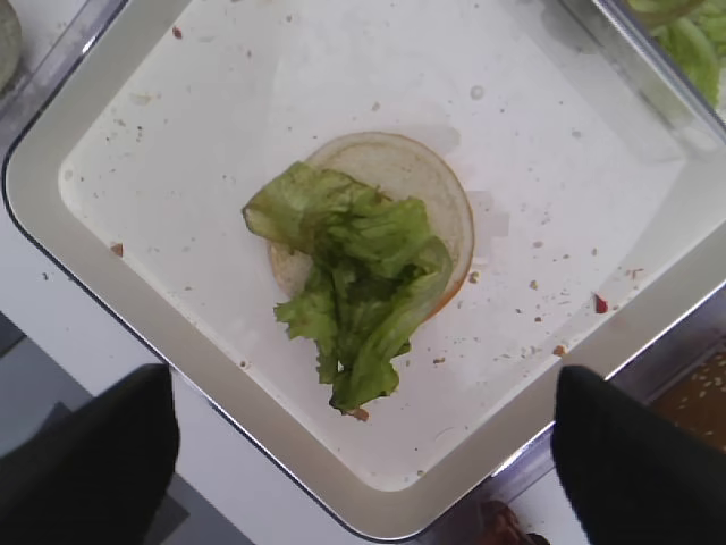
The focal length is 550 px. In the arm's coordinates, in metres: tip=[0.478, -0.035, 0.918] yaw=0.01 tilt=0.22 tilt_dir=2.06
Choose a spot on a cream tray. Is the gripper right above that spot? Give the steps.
Cream tray: pixel (170, 125)
Spot straight below the gripper: (389, 291)
Gap right in the picture ≈ -0.104 m
Gap up in the picture ≈ 0.065 m
Picture right, in the arm's axes = (cos(yaw), sin(yaw)) = (cos(0.01), sin(0.01)) = (1.000, 0.010)
Picture up, in the arm's axes = (-sin(yaw), cos(yaw)) = (-0.010, 1.000)
Move = gap right × picture right + gap up × picture up = -0.104 × (1.000, 0.010) + 0.065 × (-0.010, 1.000) = (-0.105, 0.064) m
New position = tip + move = (0.478, -0.035) + (-0.105, 0.064) = (0.373, 0.029) m
Length of the move = √((-0.105)² + 0.064²) = 0.123 m
Lined up (within 0.02 m)? 0.123 ≥ 0.02, so no
